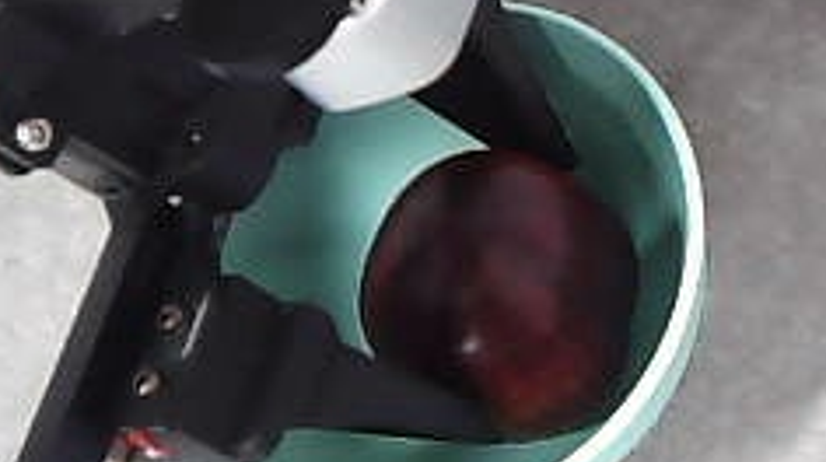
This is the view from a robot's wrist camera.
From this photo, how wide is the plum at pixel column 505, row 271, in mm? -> Something like 58 mm.
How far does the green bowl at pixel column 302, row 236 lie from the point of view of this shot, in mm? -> Maybe 366 mm.
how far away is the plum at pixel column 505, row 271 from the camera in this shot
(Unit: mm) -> Its depth is about 316 mm.
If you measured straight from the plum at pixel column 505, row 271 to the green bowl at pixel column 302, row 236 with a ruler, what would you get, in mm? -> That's roughly 69 mm.
